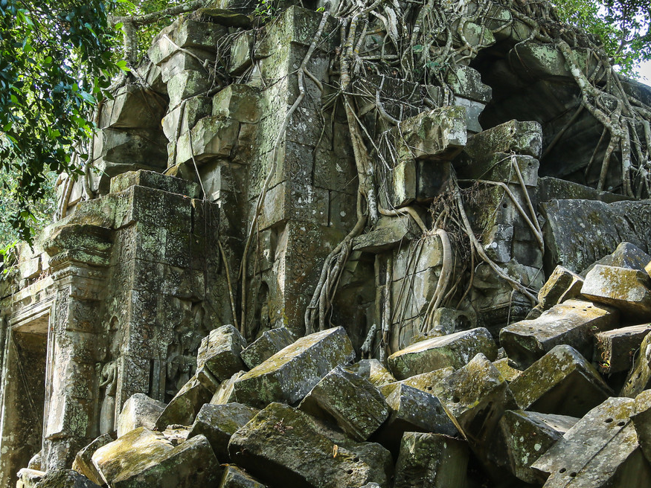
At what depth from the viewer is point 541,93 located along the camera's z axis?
29.5 feet

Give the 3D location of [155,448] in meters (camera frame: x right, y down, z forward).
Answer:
(-0.73, 0.88, 4.37)

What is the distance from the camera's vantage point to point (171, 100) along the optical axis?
8808mm

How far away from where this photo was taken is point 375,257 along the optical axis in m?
7.23

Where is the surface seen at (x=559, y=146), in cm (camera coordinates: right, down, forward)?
(214, -89, 887)

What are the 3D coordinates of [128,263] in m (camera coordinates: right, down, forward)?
(-1.48, 0.14, 7.52)

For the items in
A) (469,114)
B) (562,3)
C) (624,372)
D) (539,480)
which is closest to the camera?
(539,480)

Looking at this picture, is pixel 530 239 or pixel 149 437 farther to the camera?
pixel 530 239

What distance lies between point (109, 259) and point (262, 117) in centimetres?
165

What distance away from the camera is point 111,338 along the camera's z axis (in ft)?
24.8

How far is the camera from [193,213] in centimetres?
781

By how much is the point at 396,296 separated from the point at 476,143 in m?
1.26

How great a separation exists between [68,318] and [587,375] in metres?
4.56

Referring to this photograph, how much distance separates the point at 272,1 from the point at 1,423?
4333 mm

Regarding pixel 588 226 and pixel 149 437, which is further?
pixel 588 226

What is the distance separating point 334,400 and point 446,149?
2.88 meters

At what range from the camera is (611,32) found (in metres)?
13.3

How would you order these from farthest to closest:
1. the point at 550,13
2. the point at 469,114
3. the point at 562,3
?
the point at 562,3 > the point at 550,13 > the point at 469,114

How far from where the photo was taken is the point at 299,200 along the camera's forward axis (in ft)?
24.4

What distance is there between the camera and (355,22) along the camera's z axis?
7955mm

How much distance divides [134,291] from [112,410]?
2.85 feet

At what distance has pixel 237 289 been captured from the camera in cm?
770

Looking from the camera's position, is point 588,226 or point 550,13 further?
point 550,13
